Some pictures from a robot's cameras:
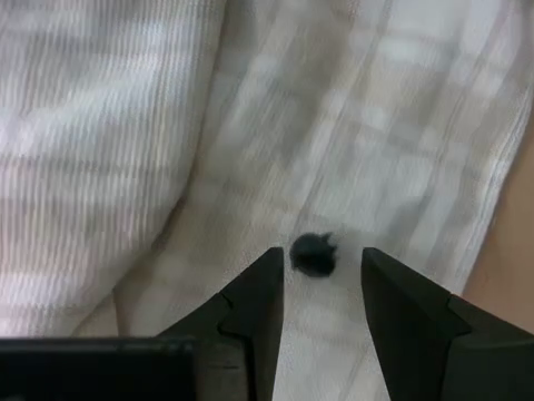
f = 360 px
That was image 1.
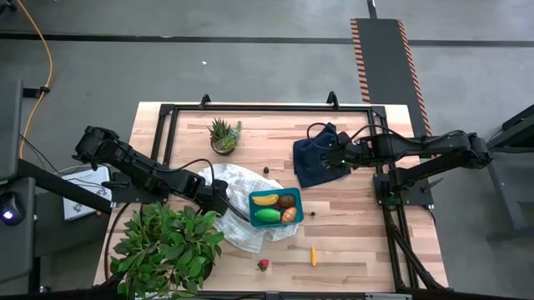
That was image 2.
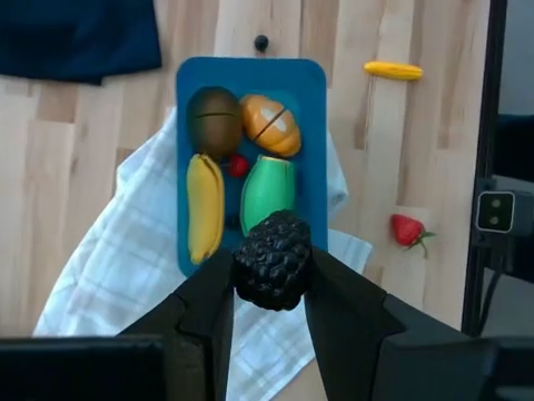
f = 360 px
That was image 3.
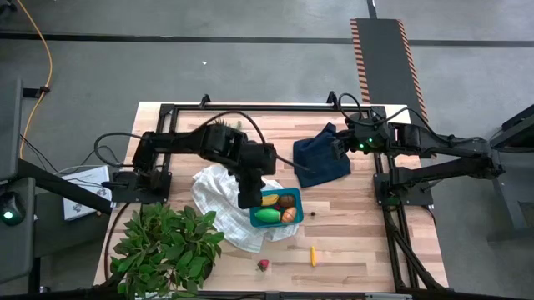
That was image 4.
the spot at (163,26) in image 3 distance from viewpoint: 0.372 metres
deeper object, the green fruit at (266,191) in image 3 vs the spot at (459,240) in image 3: the spot at (459,240) in image 3
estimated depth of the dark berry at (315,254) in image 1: 0.116 metres
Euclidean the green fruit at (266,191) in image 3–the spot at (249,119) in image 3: 0.072 metres
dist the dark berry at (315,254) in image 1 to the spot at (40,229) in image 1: 0.078 metres
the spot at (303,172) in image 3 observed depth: 0.349 metres
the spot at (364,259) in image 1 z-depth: 0.101 metres
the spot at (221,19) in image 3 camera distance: 0.384 metres
